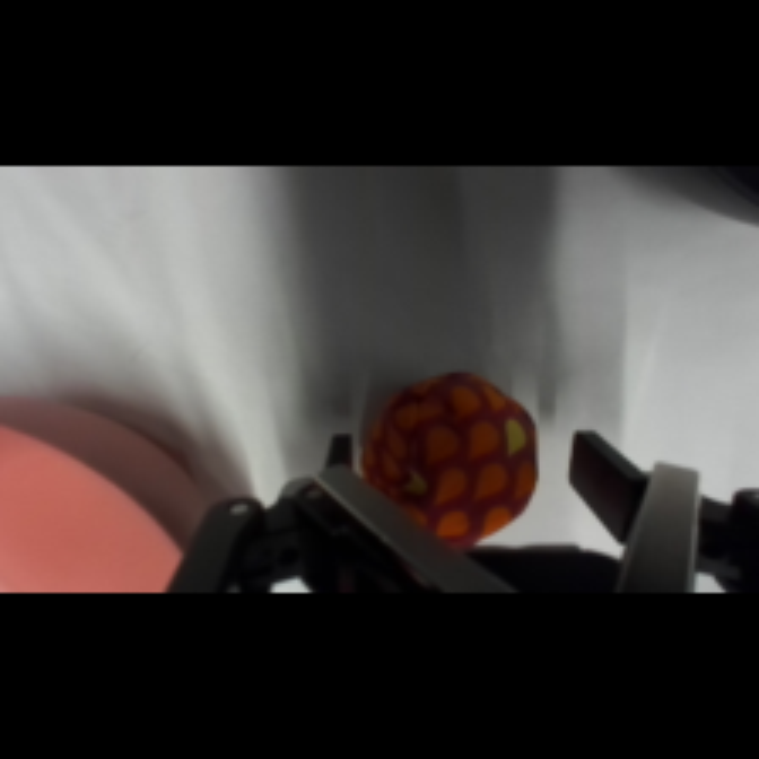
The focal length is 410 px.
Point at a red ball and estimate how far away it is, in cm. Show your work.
Location: (452, 459)
Edge pixels: (390, 400), (522, 506)
Apparent size = sqrt((522 - 390)^2 + (506 - 400)^2) = 169 px
Physical size ≈ 5.8 cm
Depth = focal length * physical size / apparent size = 410 * 5.8 / 169 = 14.1 cm
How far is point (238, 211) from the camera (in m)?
0.156
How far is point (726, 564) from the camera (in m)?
0.101
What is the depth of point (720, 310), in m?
0.170
